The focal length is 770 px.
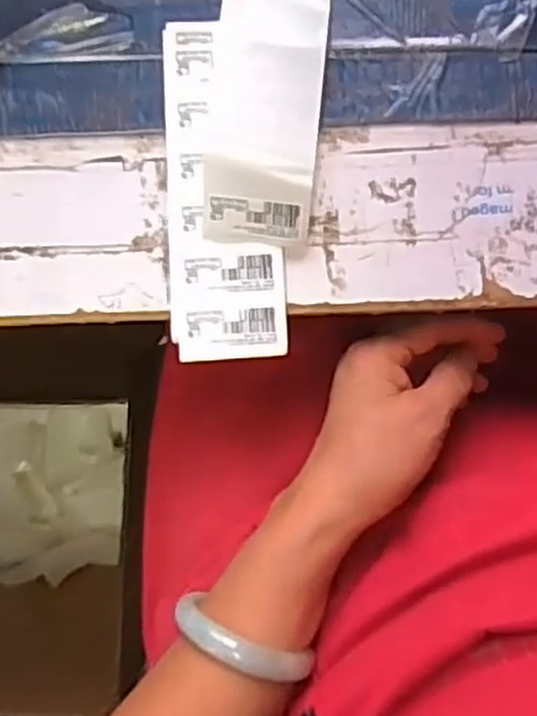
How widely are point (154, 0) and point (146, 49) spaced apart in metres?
0.025

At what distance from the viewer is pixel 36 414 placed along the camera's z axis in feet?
3.608

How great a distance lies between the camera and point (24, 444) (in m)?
1.099

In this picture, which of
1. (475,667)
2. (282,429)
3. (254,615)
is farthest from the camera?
(282,429)

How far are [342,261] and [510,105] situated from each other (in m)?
0.113

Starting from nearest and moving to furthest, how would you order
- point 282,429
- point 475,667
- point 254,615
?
point 475,667
point 254,615
point 282,429

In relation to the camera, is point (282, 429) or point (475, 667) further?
point (282, 429)

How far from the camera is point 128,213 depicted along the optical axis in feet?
1.253

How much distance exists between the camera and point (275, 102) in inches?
13.74

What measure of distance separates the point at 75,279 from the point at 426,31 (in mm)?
212

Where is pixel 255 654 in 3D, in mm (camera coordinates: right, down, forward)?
(-4, 129, 368)

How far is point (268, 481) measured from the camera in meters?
0.445

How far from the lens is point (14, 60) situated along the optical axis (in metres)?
0.378

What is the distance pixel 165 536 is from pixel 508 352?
0.230m

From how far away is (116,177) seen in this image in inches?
15.02

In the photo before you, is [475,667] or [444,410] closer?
[475,667]

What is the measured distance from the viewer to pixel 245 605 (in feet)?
1.232

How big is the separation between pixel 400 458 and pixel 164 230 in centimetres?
16.0

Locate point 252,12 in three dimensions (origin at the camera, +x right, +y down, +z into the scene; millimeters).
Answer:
(-8, -165, 350)

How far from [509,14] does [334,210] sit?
0.131m

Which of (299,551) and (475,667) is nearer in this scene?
(475,667)

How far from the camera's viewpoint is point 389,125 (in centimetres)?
36.6

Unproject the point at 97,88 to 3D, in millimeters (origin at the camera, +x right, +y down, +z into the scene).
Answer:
(-84, -134, 375)
